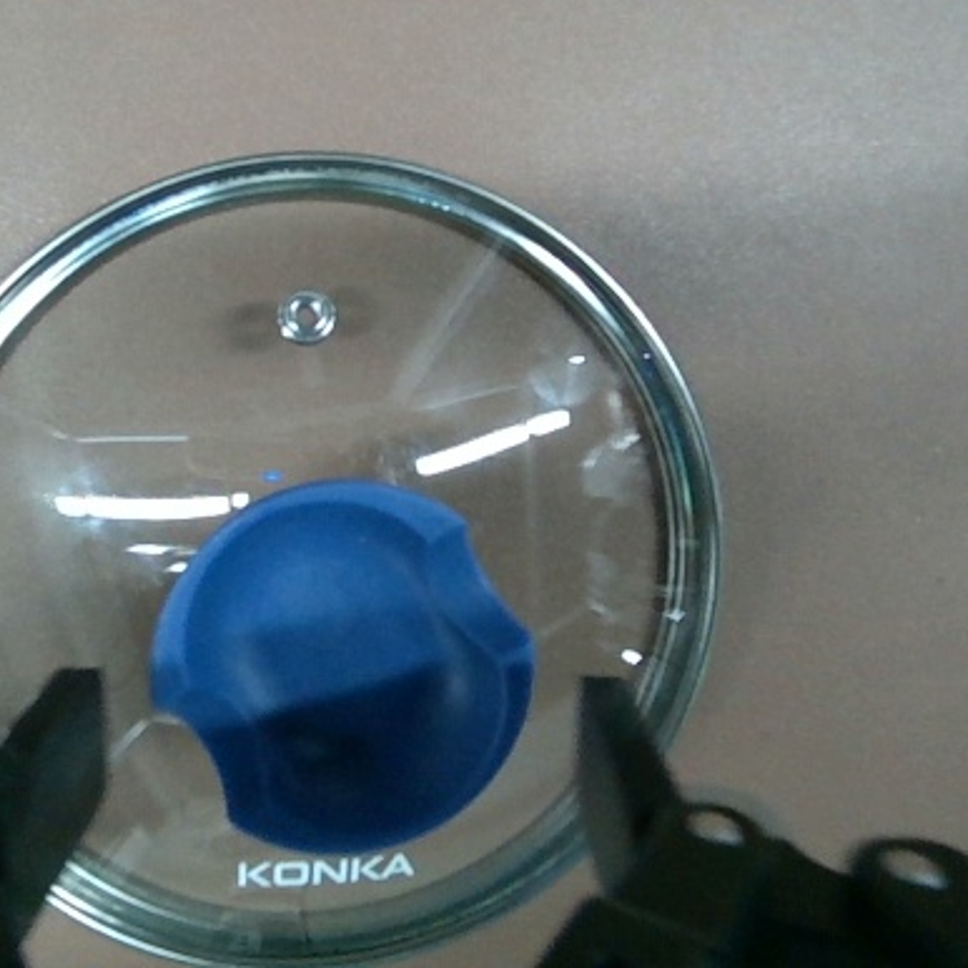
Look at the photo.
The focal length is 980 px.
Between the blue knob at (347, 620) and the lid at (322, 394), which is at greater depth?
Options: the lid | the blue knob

the lid

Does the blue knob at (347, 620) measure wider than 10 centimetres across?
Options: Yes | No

No

